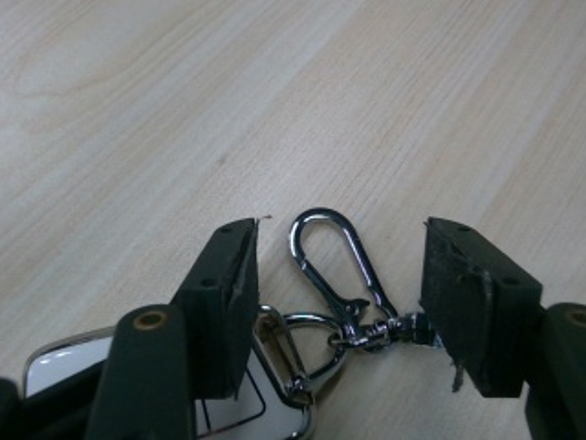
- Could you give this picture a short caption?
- Gripper reaching for a keychain
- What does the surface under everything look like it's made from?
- It looks like light-coloured wood or a wood-effect laminate.
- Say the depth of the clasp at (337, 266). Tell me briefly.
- 12.1cm, roughly.
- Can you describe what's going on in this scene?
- Two dark gripper fingers are open over a pale surface with a wood-grain pattern. Between them lies a shiny metal clip joined to some rings, and a white item with a metallic rim sits at the lower left, partly hidden by the left finger.
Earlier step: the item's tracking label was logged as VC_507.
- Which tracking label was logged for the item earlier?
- VC_507
